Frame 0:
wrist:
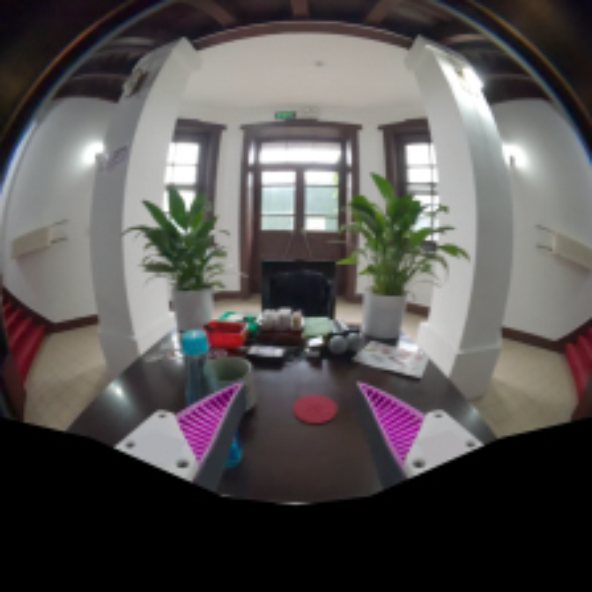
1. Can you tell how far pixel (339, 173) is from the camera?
About 3.40 m.
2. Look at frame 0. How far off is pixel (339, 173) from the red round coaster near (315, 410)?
They're about 3.78 m apart.
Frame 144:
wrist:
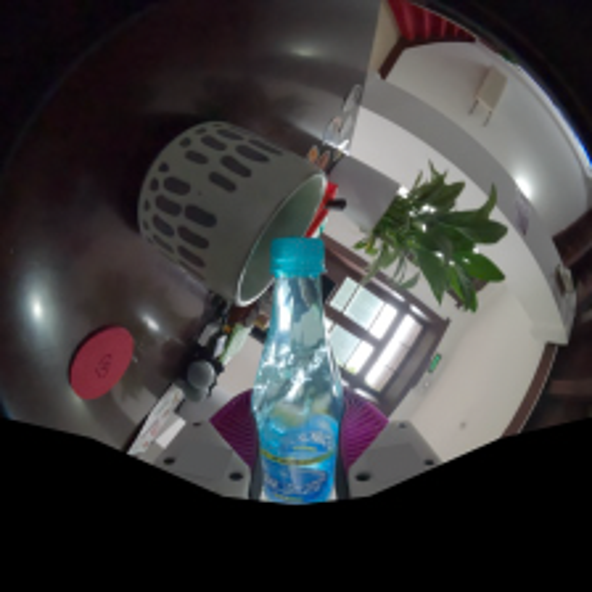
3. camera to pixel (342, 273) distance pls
Pixel (342, 273) sits about 3.64 m away.
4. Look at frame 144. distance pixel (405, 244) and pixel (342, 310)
My estimate is 3.18 m.
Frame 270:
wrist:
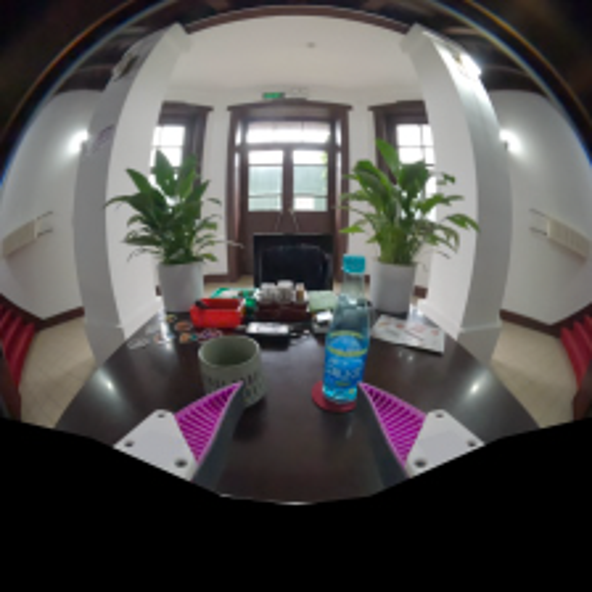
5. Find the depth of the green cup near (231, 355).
Roughly 0.38 m.
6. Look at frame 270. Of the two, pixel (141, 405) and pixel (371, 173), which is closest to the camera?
The nearer one is pixel (141, 405).
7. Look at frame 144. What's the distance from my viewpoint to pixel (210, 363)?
Around 0.39 m.
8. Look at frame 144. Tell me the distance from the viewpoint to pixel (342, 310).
Approximately 3.64 m.
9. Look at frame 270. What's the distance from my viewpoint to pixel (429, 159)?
Roughly 2.52 m.
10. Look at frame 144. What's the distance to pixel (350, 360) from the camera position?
Depth: 3.60 m.
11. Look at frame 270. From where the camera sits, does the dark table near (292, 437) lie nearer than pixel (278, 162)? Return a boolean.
true
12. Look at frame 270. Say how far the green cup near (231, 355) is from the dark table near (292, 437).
Best guess: 0.18 m.
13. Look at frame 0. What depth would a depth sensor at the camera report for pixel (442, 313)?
Approximately 1.36 m.
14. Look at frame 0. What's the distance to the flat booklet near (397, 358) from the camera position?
Roughly 0.63 m from the viewpoint.
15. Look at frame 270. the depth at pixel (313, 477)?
Somewhere near 0.22 m.
